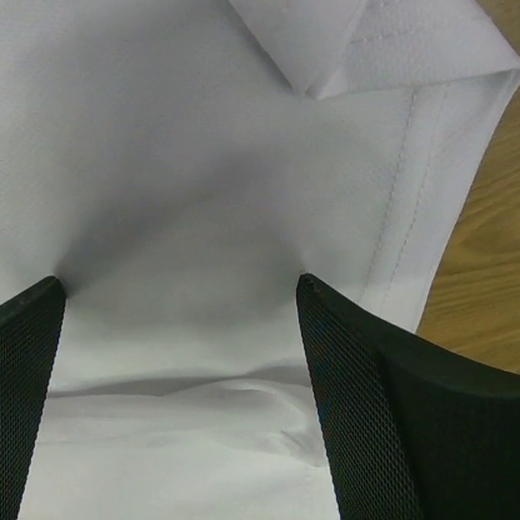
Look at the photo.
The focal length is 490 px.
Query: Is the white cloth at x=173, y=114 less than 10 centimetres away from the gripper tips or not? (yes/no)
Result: yes
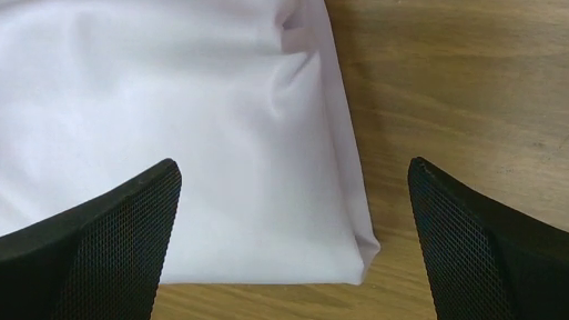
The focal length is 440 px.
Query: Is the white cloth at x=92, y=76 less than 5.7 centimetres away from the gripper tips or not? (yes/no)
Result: no
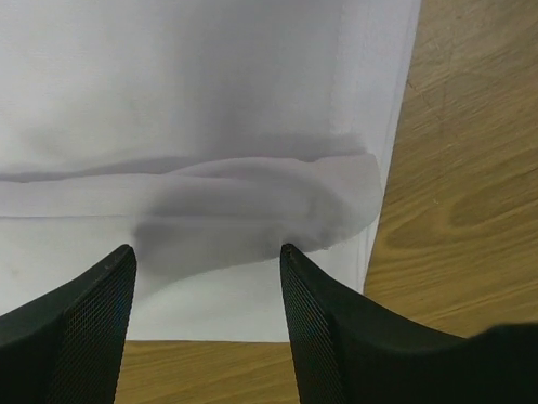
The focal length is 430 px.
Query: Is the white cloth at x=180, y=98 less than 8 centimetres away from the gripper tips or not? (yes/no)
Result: yes
